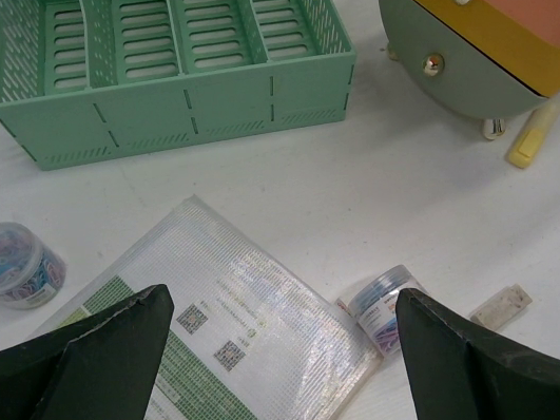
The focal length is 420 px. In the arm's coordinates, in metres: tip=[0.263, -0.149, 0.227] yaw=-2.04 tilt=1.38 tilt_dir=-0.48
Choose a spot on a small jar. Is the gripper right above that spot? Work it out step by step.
Small jar: at (13, 266)
Going straight down, the gripper lands at: (277, 392)
Offset right in the picture: about -0.212 m
Offset up in the picture: about 0.085 m
Picture right, in the arm's axes = (cos(yaw), sin(yaw)) = (cos(-2.04), sin(-2.04)) = (-0.452, -0.892)
Picture up, in the arm's axes = (-sin(yaw), cos(yaw)) = (0.892, -0.452)
Move = offset right * picture right + offset up * picture up = -0.212 * (-0.452, -0.892) + 0.085 * (0.892, -0.452) = (0.172, 0.151) m
Target = tip + move = (0.263, -0.149) + (0.172, 0.151) = (0.435, 0.002) m
Distance to move = sqrt(0.172^2 + 0.151^2) = 0.229 m
Lined up (within 0.02 m)? 0.229 >= 0.02, so no
